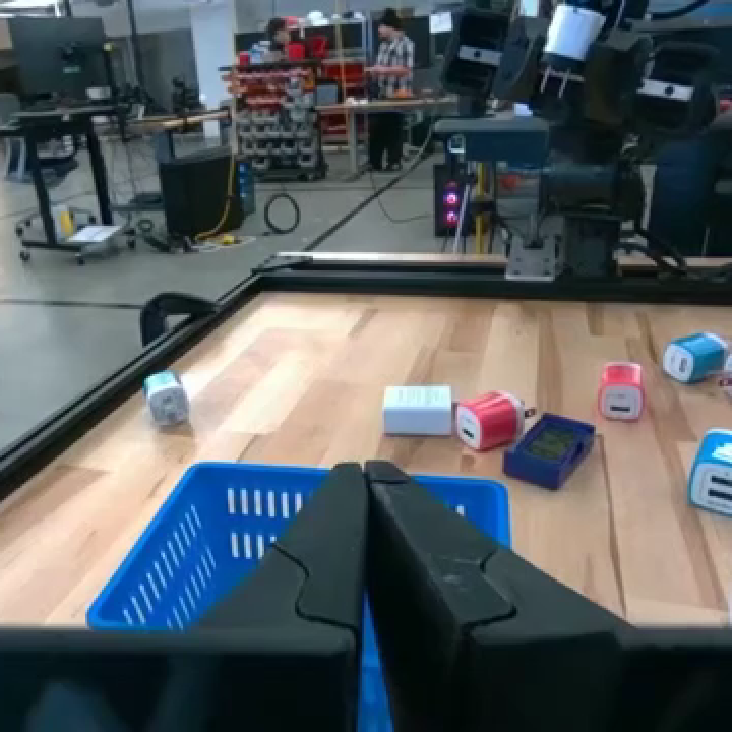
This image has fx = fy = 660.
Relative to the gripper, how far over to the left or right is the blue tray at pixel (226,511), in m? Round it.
0.05 to the left
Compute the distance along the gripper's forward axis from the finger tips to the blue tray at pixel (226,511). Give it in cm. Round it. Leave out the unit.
19
